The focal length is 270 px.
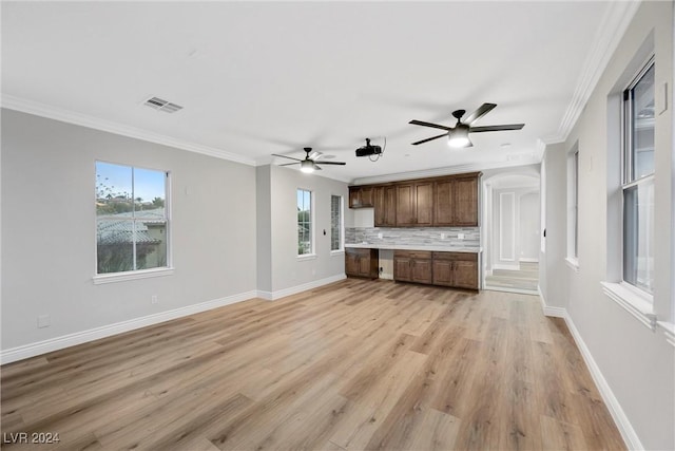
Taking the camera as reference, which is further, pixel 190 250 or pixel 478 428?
pixel 190 250

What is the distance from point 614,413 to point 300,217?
5.33m

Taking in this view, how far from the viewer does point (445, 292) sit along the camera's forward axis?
5.80m

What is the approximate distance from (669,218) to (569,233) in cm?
315

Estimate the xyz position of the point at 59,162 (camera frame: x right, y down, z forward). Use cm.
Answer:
(-323, -74, 319)

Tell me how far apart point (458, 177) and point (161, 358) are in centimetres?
603

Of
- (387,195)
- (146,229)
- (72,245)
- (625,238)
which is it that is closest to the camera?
(625,238)

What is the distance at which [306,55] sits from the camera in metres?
2.16

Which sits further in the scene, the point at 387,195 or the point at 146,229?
the point at 387,195

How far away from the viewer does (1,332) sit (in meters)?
2.82

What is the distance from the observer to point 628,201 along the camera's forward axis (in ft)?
6.75

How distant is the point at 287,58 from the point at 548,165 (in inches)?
165

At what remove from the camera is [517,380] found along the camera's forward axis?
2.46 meters

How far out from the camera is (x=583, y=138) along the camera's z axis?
9.69 ft

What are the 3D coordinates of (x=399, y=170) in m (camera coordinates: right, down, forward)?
(1.47, -1.31, 6.54)

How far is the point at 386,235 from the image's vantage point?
748cm

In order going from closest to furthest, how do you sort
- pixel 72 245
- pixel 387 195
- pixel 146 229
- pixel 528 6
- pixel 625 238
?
pixel 528 6 → pixel 625 238 → pixel 72 245 → pixel 146 229 → pixel 387 195

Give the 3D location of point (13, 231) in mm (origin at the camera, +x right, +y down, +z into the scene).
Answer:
(-3405, 66, 2885)

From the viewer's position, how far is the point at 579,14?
174 centimetres

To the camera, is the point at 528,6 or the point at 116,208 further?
the point at 116,208

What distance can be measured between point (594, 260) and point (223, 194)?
5122 mm

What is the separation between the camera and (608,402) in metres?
2.09

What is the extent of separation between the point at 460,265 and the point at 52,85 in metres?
6.59
